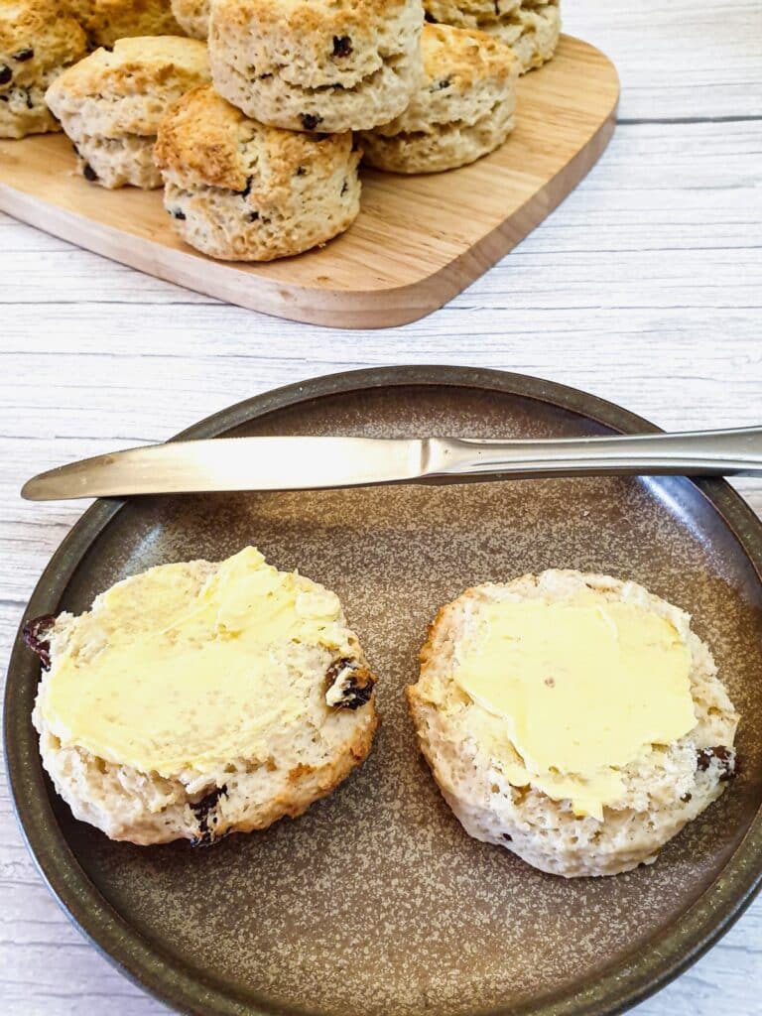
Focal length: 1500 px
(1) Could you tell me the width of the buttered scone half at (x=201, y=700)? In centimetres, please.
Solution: I'd estimate 7.2 centimeters.
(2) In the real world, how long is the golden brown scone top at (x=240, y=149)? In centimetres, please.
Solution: I make the golden brown scone top at (x=240, y=149) about 5.6 centimeters.
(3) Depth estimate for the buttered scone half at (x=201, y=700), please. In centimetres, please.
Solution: Its depth is about 31.7 centimeters.
